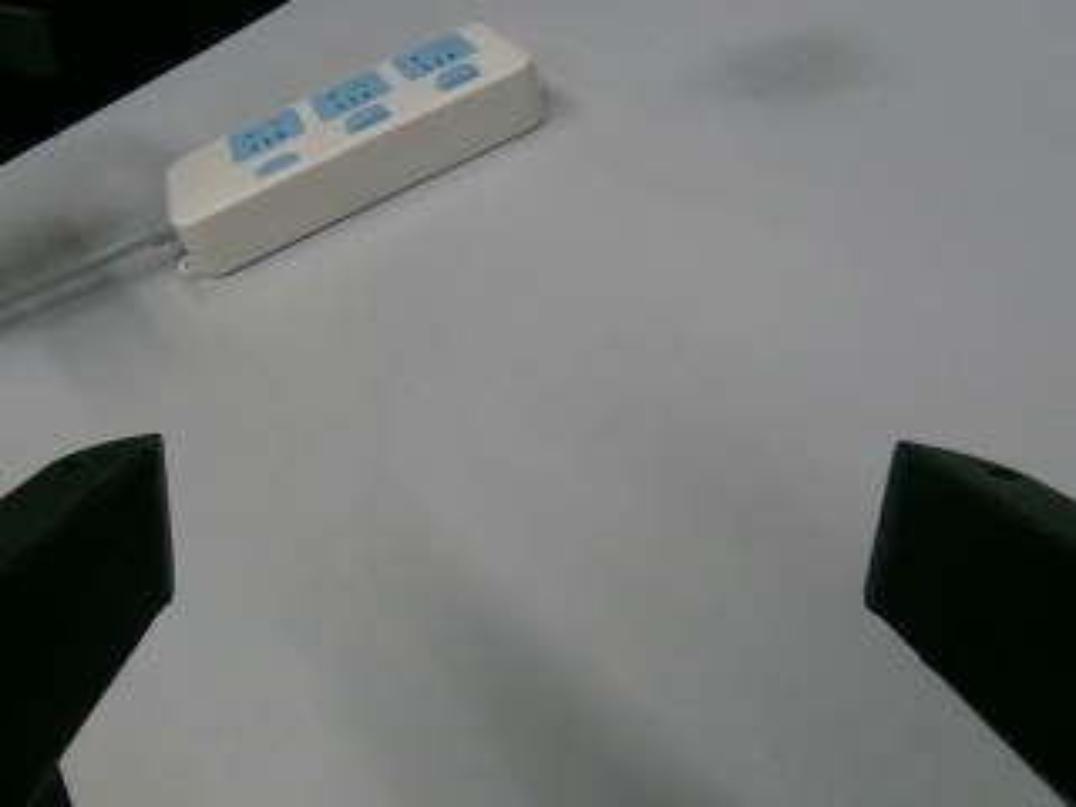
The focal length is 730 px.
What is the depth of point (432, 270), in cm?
26.8
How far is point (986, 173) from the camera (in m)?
0.21
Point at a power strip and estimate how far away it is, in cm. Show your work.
Pixel: (351, 139)
Edge pixels: (177, 228), (532, 59)
Apparent size = √((532 - 177)² + (228 - 59)²) = 393 px
Physical size ≈ 15.9 cm
Distance = focal length · physical size / apparent size = 730 · 15.9 / 393 = 29.5 cm
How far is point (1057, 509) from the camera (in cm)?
6.4
